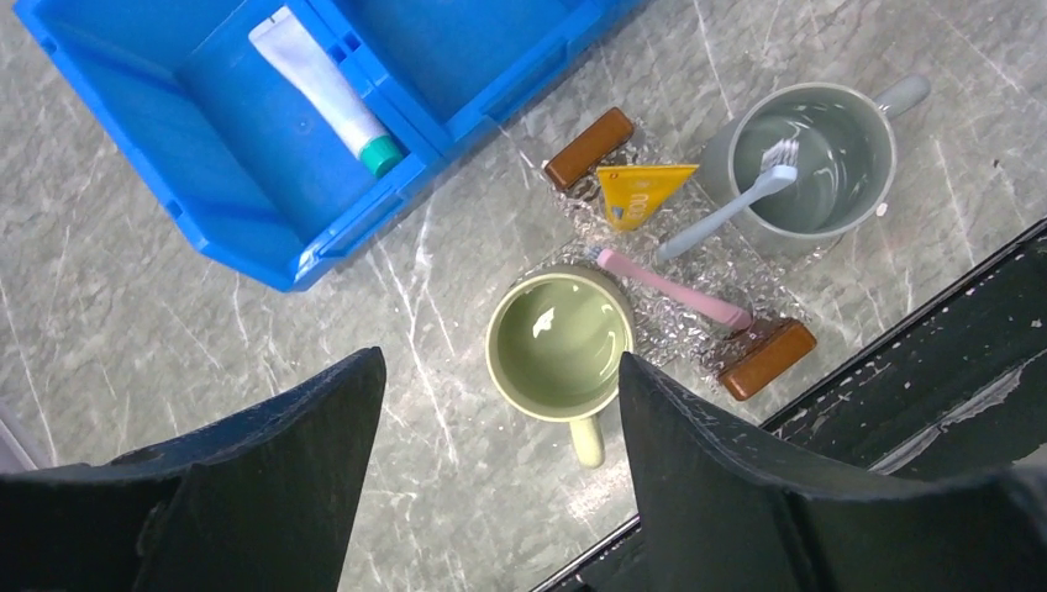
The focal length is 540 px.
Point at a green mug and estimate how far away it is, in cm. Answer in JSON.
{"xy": [561, 321], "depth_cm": 41.2}
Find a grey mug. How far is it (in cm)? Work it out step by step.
Pixel: (816, 111)
Edge pixels: (782, 89), (872, 211)
Size in pixels = √((872 − 782)² + (211 − 89)²) = 152 px
True size ≈ 8.6 cm
Depth = focal length × true size / size in pixels = 540 × 8.6 / 152 = 30.6 cm
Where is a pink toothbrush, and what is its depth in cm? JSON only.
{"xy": [721, 311], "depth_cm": 34.4}
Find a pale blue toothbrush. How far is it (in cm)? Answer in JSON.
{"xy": [775, 178], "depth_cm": 21.1}
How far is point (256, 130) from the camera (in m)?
0.438
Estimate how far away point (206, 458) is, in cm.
7.4
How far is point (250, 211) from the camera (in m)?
0.398
